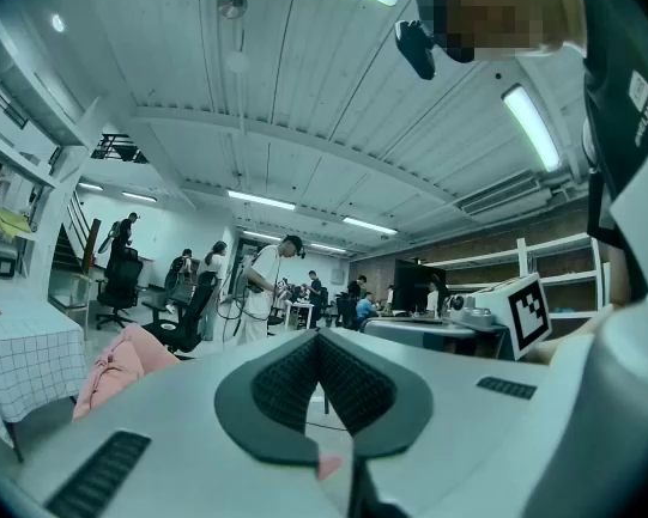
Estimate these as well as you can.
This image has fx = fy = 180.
Distance of pixel (332, 203) from the lens (m)?
About 3.73 metres.

depth from camera for pixel (259, 113)
[m]
About 1.59 metres.

Say how far pixel (259, 113) is from pixel (358, 194). [m]
About 2.17 metres.

What depth does the camera see pixel (380, 261) at (m)?
About 5.31 metres.

